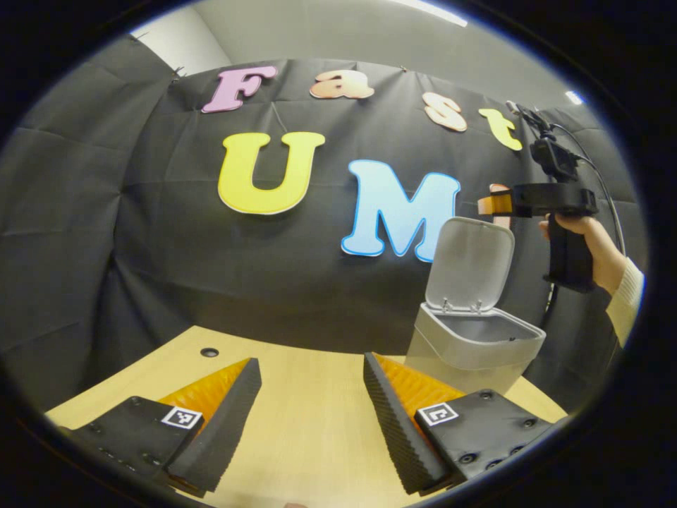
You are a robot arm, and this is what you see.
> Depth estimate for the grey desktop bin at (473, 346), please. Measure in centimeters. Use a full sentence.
The grey desktop bin at (473, 346) appears at a camera distance of 25.8 cm.
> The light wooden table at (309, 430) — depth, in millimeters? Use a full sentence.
The camera is separated from the light wooden table at (309, 430) by 325 mm.
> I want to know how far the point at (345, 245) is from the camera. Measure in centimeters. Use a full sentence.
Relative to the camera, the point at (345, 245) sits at a depth of 68.8 cm.
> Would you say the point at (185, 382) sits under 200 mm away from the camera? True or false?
False.
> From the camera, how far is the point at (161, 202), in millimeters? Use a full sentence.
The point at (161, 202) is at a depth of 655 mm.
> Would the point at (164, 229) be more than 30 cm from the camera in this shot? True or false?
True.
